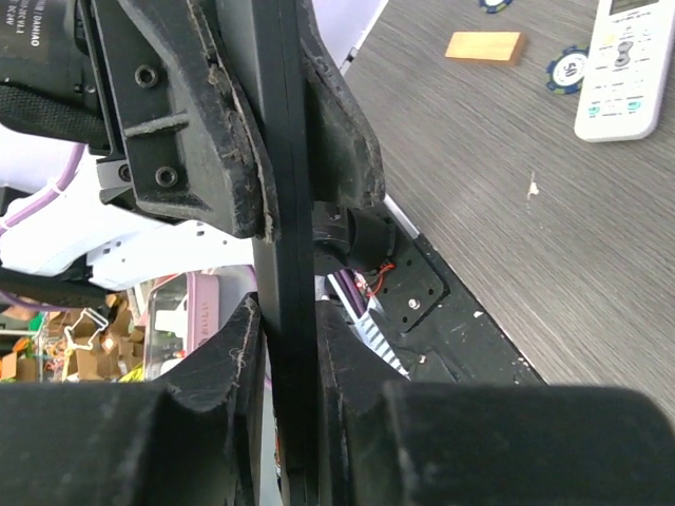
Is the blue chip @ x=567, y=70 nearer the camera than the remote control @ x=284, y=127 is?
No.

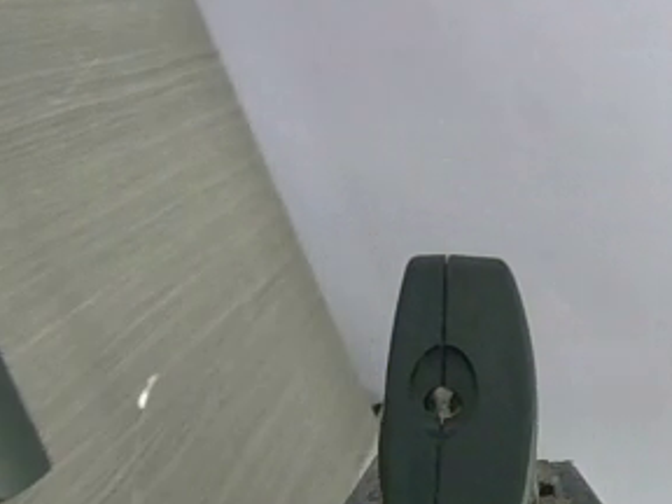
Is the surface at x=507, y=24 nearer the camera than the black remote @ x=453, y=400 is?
No.

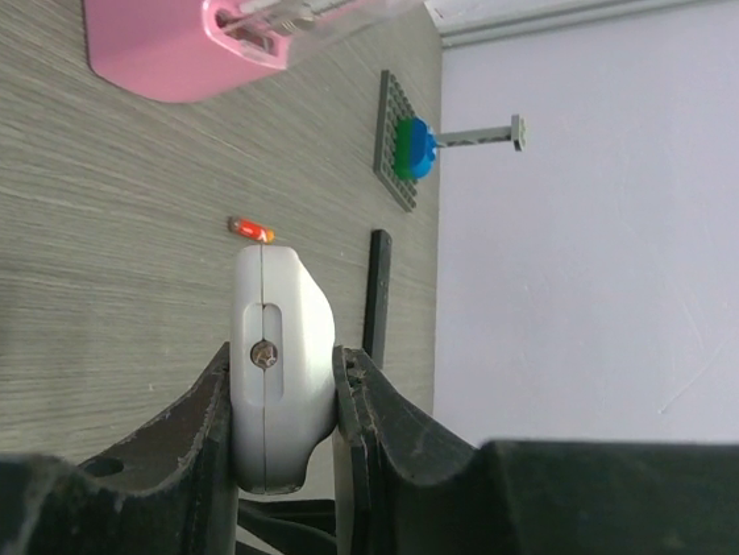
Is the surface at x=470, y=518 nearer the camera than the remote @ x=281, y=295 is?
Yes.

